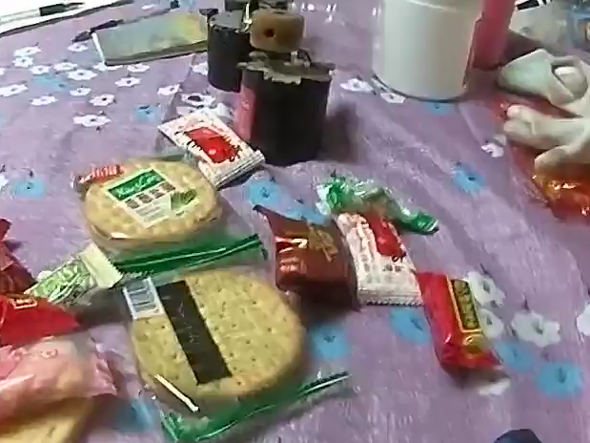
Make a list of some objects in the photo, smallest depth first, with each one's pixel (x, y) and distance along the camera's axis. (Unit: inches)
dark red snack bag: [459, 342], 10.0 in
green candy wrapper: [89, 271], 10.3 in
dark red snack bag: [312, 261], 10.6 in
round cracker package: [152, 215], 11.8 in
dark red snack bag: [388, 242], 11.9 in
green candy wrapper: [340, 194], 12.5 in

